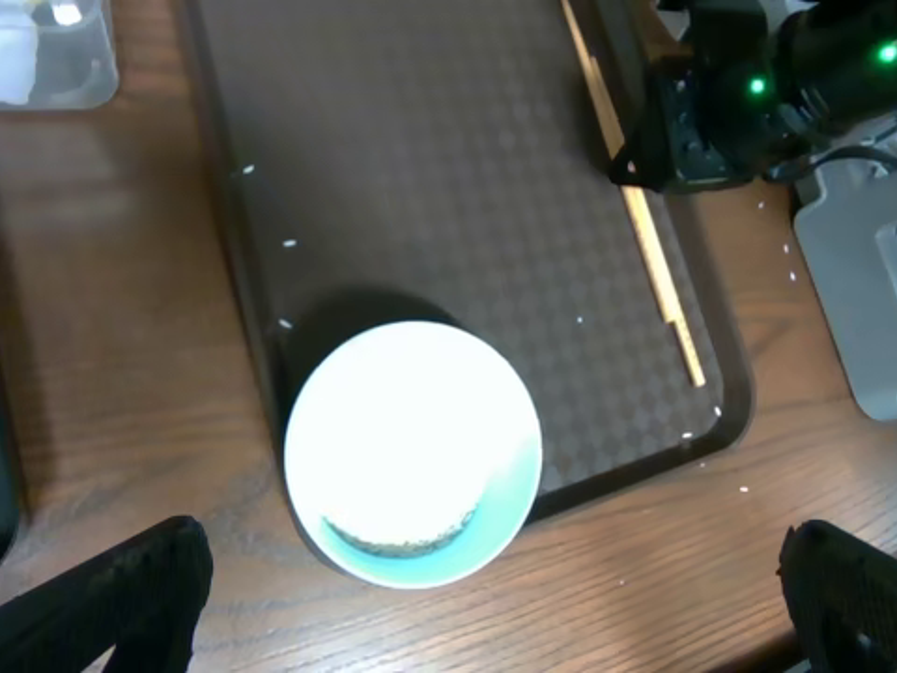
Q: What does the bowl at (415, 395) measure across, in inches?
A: around 4.7 inches
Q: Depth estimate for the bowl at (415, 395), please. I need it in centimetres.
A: around 31.4 centimetres
